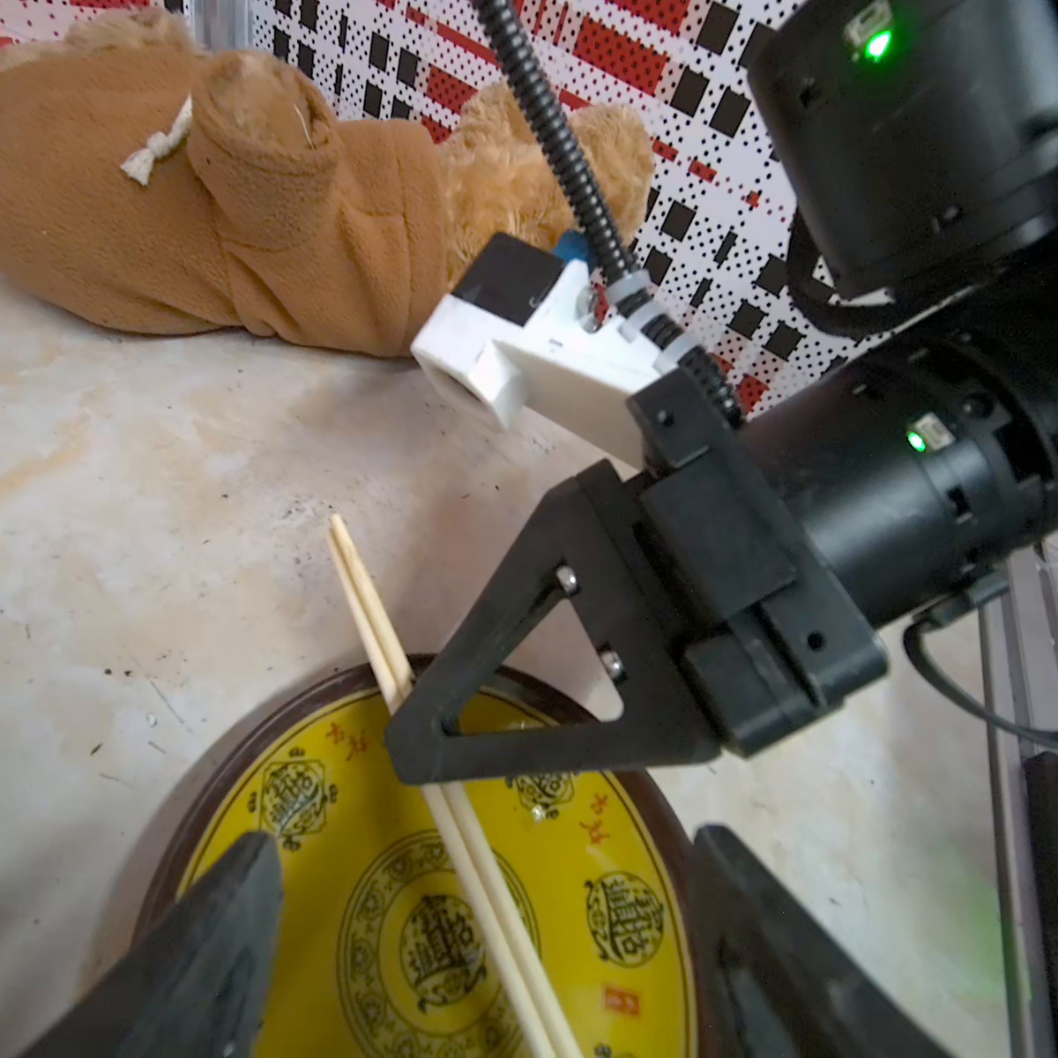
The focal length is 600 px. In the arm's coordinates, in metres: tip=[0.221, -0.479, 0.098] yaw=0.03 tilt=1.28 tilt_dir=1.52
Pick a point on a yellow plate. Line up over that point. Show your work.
Yellow plate: pixel (387, 986)
Going straight down, the gripper lands at: (390, 974)
Offset right in the picture ≈ 0.000 m
Offset up in the picture ≈ -0.003 m
Picture right, in the arm's axes = (cos(yaw), sin(yaw)) = (cos(0.03), sin(0.03)) = (1.000, 0.030)
Picture up, in the arm's axes = (-sin(yaw), cos(yaw)) = (-0.030, 1.000)
Move = offset right × picture right + offset up × picture up = 0.000 × (1.000, 0.030) + (-0.003) × (-0.030, 1.000) = (0.000, -0.003) m
New position = tip + move = (0.221, -0.479) + (0.000, -0.003) = (0.221, -0.482) m
Length of the move = √(0.000² + (-0.003)²) = 0.003 m
Lined up already (within 0.02 m)? 0.003 < 0.02, so yes
